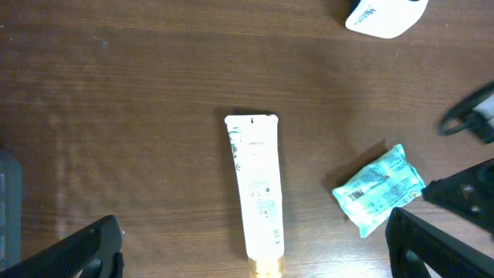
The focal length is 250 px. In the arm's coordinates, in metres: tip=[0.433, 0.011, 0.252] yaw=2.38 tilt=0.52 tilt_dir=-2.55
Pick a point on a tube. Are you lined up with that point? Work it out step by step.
Tube: at (252, 128)
Where the gripper would land: (223, 172)
Gap right in the picture ~ 0.037 m
Gap up in the picture ~ 0.061 m
Picture right, in the arm's axes = (cos(yaw), sin(yaw)) = (cos(2.38), sin(2.38)) = (-0.724, 0.690)
Picture up, in the arm's axes = (-sin(yaw), cos(yaw)) = (-0.690, -0.724)
Move = gap right * picture right + gap up * picture up = 0.037 * (-0.724, 0.690) + 0.061 * (-0.690, -0.724) = (-0.069, -0.019) m
Target = tip + move = (0.433, 0.011) + (-0.069, -0.019) = (0.364, -0.008) m
Length of the move = sqrt((-0.069)**2 + (-0.019)**2) = 0.072 m
Lined up (within 0.02 m)? 0.072 >= 0.02, so no
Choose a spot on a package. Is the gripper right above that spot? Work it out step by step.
Package: at (387, 184)
Where the gripper would land: (223, 172)
Gap right in the picture ~ 0.230 m
Gap up in the picture ~ -0.015 m
Picture right, in the arm's axes = (cos(yaw), sin(yaw)) = (cos(2.38), sin(2.38)) = (-0.724, 0.690)
Picture up, in the arm's axes = (-sin(yaw), cos(yaw)) = (-0.690, -0.724)
Move = gap right * picture right + gap up * picture up = 0.230 * (-0.724, 0.690) + (-0.015) * (-0.690, -0.724) = (-0.156, 0.170) m
Target = tip + move = (0.433, 0.011) + (-0.156, 0.170) = (0.277, 0.181) m
Length of the move = sqrt((-0.156)**2 + 0.170**2) = 0.231 m
Lined up (within 0.02 m)? 0.231 >= 0.02, so no
